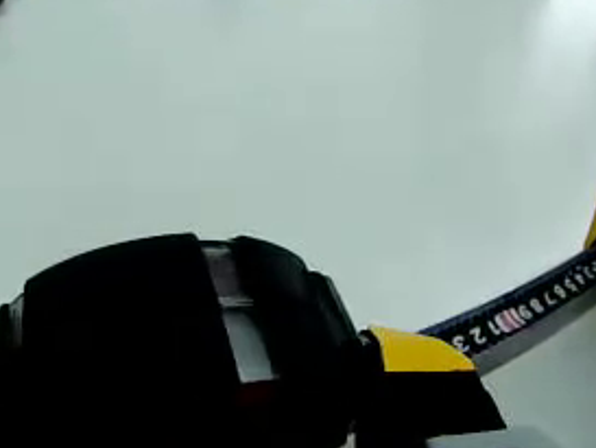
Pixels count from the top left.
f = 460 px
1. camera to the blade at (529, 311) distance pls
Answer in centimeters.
approximately 20.5 centimetres
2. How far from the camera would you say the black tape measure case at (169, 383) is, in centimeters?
approximately 7.1 centimetres
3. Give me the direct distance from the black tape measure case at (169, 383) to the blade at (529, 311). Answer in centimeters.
approximately 19.1 centimetres
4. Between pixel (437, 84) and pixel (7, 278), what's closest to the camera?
pixel (7, 278)
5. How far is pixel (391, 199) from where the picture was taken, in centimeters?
approximately 24.4 centimetres
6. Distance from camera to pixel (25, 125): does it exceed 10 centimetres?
yes
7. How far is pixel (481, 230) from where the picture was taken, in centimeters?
approximately 24.3 centimetres
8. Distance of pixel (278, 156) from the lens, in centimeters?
approximately 24.8 centimetres
